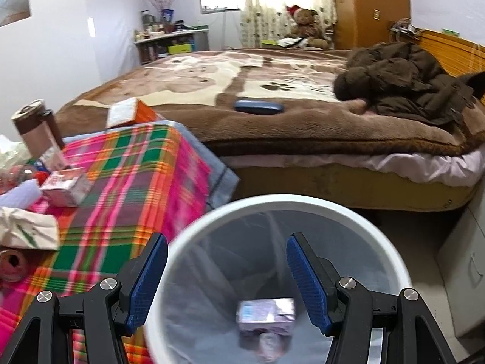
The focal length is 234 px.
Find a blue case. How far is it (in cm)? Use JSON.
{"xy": [259, 107], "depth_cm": 63.3}
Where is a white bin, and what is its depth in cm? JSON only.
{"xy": [306, 203], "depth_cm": 24.9}
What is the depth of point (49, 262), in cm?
21.0
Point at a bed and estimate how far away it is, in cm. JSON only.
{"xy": [268, 80], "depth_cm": 91.1}
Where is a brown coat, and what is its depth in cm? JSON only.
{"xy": [408, 80], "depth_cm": 51.5}
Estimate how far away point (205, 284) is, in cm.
25.2
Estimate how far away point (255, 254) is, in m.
0.296
